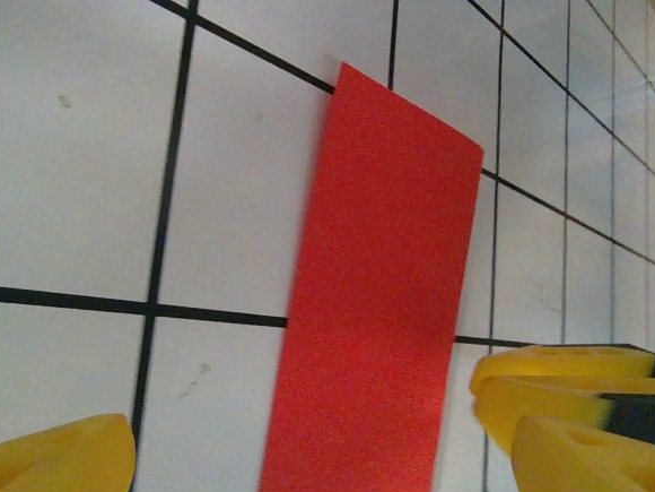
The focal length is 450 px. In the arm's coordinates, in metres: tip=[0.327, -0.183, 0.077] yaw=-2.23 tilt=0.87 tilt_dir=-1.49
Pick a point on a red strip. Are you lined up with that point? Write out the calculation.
Red strip: pixel (380, 318)
Going straight down, the gripper lands at: (184, 392)
Gap right in the image ≈ 0.091 m
Gap up in the image ≈ 0.023 m
Image right, in the arm's axes = (cos(yaw), sin(yaw)) = (cos(-2.23), sin(-2.23)) = (-0.612, -0.790)
Image up, in the arm's axes = (-sin(yaw), cos(yaw)) = (0.790, -0.612)
Move = gap right × image right + gap up × image up = 0.091 × (-0.612, -0.790) + 0.023 × (0.790, -0.612) = (-0.038, -0.086) m
Goal = tip + move = (0.327, -0.183) + (-0.038, -0.086) = (0.289, -0.269) m
Distance to move = √((-0.038)² + (-0.086)²) = 0.094 m
Lined up (within 0.02 m)? 0.094 ≥ 0.02, so no
